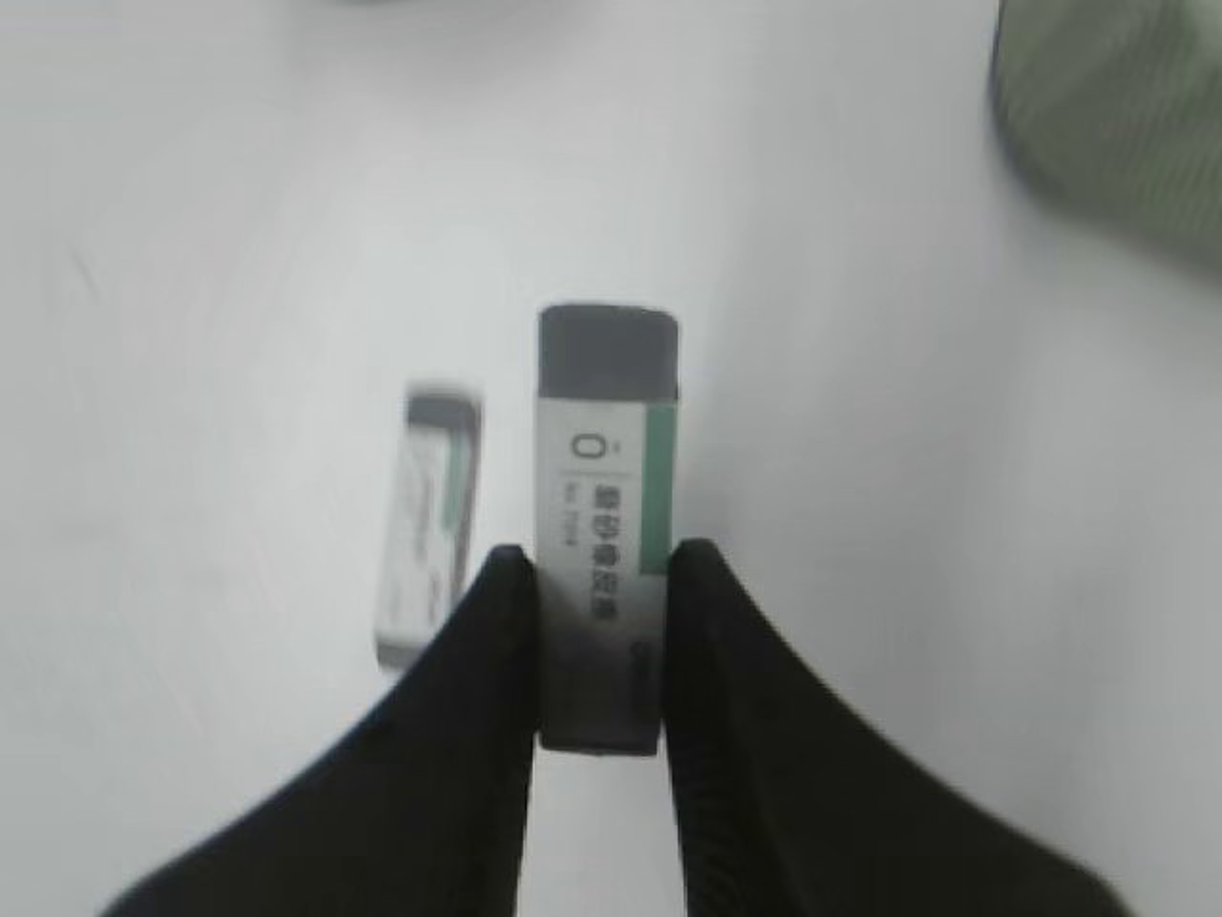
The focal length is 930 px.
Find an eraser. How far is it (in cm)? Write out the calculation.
Location: (608, 480)
Edge pixels: (537, 529), (671, 529)
Apparent size = 671 − 537 = 134 px
Real size ≈ 1.5 cm
Distance from the camera = focal length × real size / apparent size = 930 × 1.5 / 134 = 10.4 cm
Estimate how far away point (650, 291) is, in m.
0.218
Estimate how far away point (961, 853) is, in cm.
6.1
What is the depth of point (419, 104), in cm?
21.4
